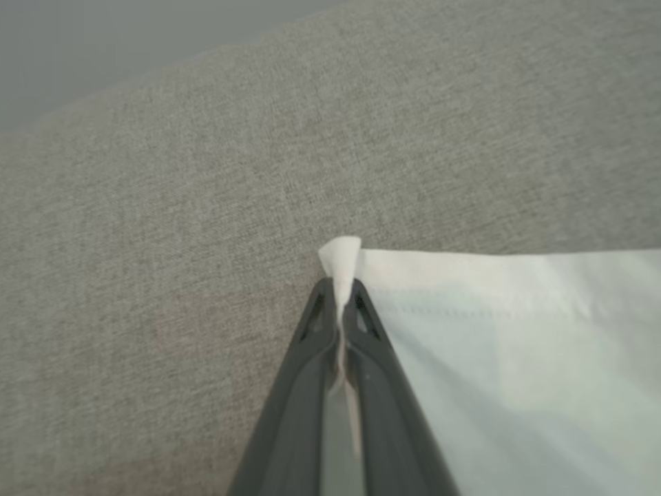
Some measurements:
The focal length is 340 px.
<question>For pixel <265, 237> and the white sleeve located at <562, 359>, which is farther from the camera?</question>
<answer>pixel <265, 237></answer>
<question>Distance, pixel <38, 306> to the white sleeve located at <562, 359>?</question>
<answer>16.3 cm</answer>
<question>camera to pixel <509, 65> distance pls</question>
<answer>12.0 cm</answer>
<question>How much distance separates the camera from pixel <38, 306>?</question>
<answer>11.6 cm</answer>
